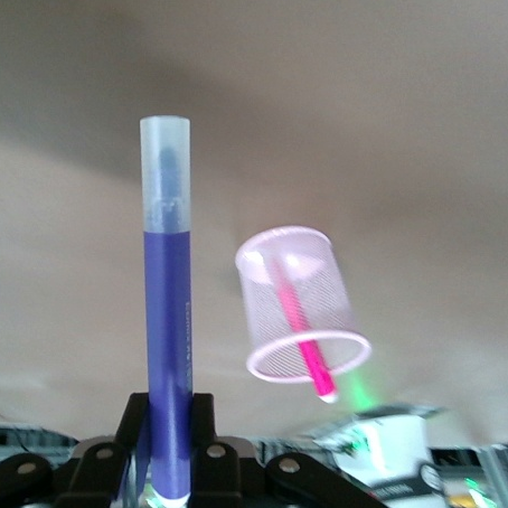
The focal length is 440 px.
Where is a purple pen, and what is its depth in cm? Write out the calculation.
Pixel: (168, 350)
Endpoints: (146, 312), (190, 311)
Span in the image = sqrt((190 - 146)^2 + (312 - 311)^2) = 44 px
Real span ≈ 1.5 cm
Depth = focal length * real span / span in the image = 440 * 1.5 / 44 = 15.0 cm
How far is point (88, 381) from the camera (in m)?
0.573
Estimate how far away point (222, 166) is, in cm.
28.8
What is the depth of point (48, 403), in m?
0.636
